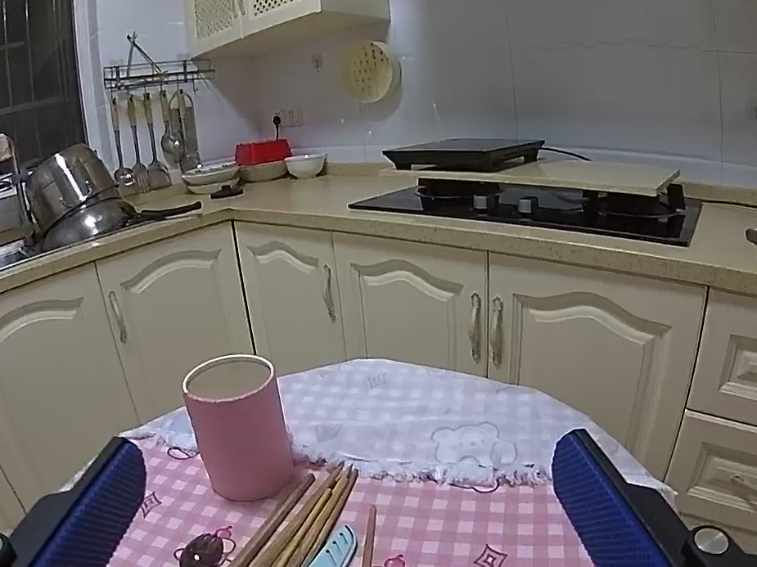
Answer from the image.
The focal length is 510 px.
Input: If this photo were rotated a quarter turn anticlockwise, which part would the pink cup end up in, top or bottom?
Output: Bottom.
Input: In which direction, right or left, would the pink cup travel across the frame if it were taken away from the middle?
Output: Left.
